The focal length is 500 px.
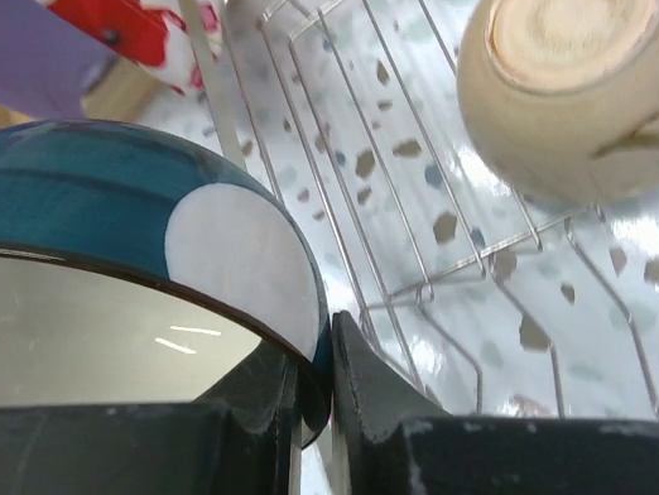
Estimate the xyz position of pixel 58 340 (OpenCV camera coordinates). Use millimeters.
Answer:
(-81, 28, 146)

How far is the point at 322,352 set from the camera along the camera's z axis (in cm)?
10.6

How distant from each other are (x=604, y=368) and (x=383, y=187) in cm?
16.1

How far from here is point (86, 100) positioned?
1.404 feet

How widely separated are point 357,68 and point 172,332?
24.7 cm

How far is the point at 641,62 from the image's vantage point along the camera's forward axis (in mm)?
168

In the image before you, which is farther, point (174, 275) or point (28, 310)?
point (28, 310)

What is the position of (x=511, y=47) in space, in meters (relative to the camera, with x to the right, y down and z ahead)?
(0.070, -0.077, 0.192)

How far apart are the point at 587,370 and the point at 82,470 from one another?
10.40 inches

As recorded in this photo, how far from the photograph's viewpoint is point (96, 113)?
44.3 centimetres

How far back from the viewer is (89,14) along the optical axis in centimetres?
24.1

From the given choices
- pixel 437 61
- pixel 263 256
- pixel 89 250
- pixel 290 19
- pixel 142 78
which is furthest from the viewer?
pixel 142 78

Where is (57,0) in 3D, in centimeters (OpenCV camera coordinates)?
(-12.8, -11.6, 23.2)

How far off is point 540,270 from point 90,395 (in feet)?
0.723

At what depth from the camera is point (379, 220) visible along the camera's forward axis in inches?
12.61

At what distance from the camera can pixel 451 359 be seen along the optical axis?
28.6cm

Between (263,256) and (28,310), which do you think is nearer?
(263,256)

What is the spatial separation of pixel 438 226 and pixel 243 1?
25.8cm

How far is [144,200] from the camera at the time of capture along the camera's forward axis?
85mm

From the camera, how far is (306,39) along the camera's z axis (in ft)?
1.206

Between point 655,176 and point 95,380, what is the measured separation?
0.220 m

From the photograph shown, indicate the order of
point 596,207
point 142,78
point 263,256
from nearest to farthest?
1. point 263,256
2. point 596,207
3. point 142,78

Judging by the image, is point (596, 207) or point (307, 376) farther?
point (596, 207)
